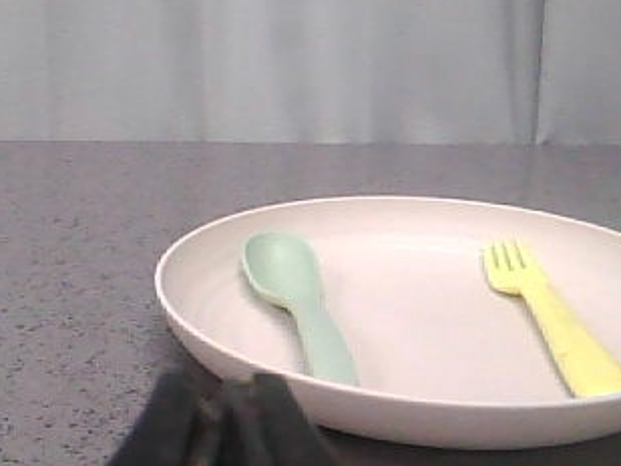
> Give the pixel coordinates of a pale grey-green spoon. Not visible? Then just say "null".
(300, 302)
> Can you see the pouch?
Nope
